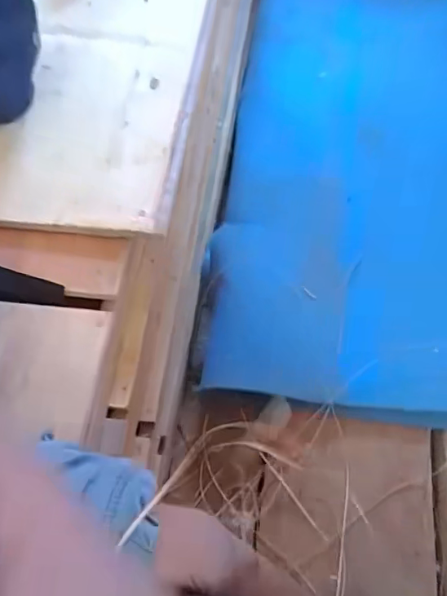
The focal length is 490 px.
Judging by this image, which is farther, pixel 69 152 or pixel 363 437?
pixel 363 437

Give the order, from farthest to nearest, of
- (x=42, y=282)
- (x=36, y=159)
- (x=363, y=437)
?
1. (x=363, y=437)
2. (x=36, y=159)
3. (x=42, y=282)

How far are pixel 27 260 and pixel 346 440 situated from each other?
53.8 centimetres

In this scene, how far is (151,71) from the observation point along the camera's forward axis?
2.392 feet

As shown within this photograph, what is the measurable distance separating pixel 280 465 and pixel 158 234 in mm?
392

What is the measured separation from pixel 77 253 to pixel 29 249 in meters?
0.058

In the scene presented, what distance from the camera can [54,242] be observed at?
1.939ft

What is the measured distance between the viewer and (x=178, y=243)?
863mm

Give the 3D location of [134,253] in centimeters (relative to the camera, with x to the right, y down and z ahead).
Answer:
(-10.6, -4.4, 58.4)

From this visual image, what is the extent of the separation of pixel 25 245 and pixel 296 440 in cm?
48.7

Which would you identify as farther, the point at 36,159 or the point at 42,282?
the point at 36,159

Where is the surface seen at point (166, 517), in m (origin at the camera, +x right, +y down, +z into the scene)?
(-0.046, 0.178, 0.367)

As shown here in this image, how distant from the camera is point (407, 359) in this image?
80.6 centimetres

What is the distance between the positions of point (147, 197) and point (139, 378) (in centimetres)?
21.9

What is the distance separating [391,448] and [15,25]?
2.496ft

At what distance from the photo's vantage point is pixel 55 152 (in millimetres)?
662

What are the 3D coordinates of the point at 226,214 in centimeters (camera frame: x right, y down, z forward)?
(0.2, -16.0, 105.1)

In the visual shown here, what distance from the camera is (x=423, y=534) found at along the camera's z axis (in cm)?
69.4

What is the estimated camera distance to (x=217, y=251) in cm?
85.2

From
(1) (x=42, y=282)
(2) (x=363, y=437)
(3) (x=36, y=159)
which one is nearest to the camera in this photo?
(1) (x=42, y=282)

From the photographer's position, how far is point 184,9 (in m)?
0.799

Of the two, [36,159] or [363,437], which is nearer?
[36,159]

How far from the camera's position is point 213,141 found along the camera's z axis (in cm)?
96.2
